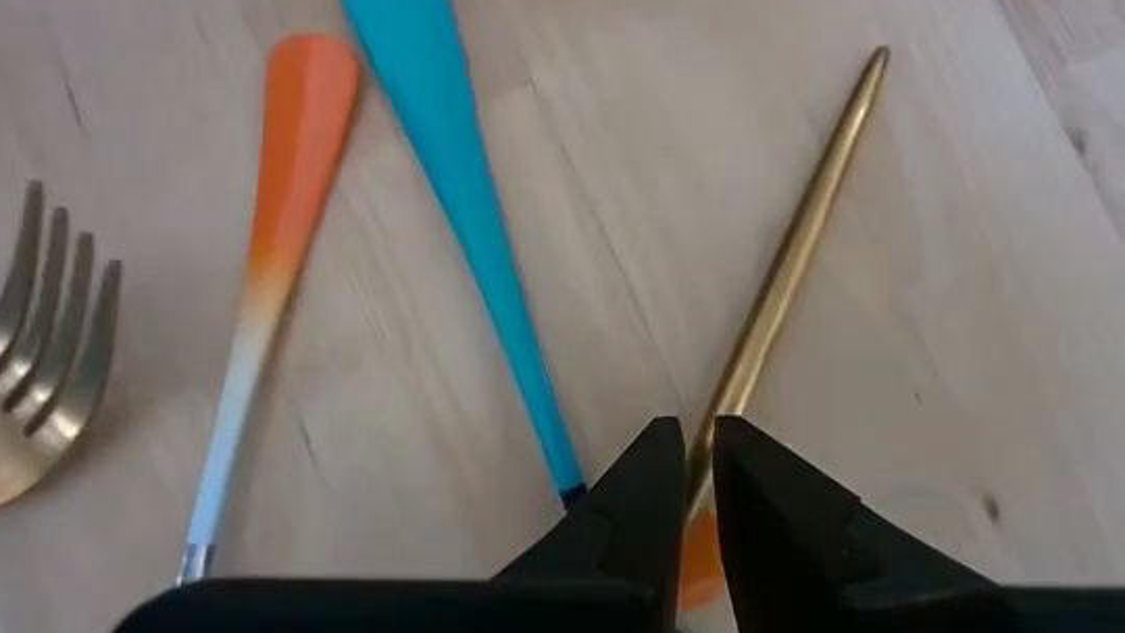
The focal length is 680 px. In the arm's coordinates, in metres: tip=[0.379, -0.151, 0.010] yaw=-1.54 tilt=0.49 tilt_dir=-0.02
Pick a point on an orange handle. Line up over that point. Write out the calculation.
Orange handle: pixel (698, 565)
Spot straight below the gripper: (683, 440)
Offset right in the image ≈ 0.002 m
Offset up in the image ≈ -0.022 m
Image right, in the arm's axes = (cos(yaw), sin(yaw)) = (cos(-1.54), sin(-1.54)) = (0.031, -1.000)
Image up, in the arm's axes = (-sin(yaw), cos(yaw)) = (1.000, 0.031)
Move = offset right · image right + offset up · image up = 0.002 · (0.031, -1.000) + (-0.022) · (1.000, 0.031) = (-0.022, -0.003) m
New position = tip + move = (0.379, -0.151) + (-0.022, -0.003) = (0.357, -0.154) m
Distance to move = √((-0.022)² + (-0.003)²) = 0.022 m
Lined up already (within 0.02 m)? 0.022 ≥ 0.02, so no
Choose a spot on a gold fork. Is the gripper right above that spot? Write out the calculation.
Gold fork: pixel (790, 257)
Spot straight below the gripper: (683, 440)
Offset right in the image ≈ 0.021 m
Offset up in the image ≈ 0.035 m
Image right, in the arm's axes = (cos(yaw), sin(yaw)) = (cos(-1.54), sin(-1.54)) = (0.031, -1.000)
Image up, in the arm's axes = (-sin(yaw), cos(yaw)) = (1.000, 0.031)
Move = offset right · image right + offset up · image up = 0.021 · (0.031, -1.000) + 0.035 · (1.000, 0.031) = (0.036, -0.020) m
New position = tip + move = (0.379, -0.151) + (0.036, -0.020) = (0.415, -0.171) m
Distance to move = √(0.036² + (-0.020)²) = 0.041 m
Lined up (within 0.02 m)? 0.041 ≥ 0.02, so no
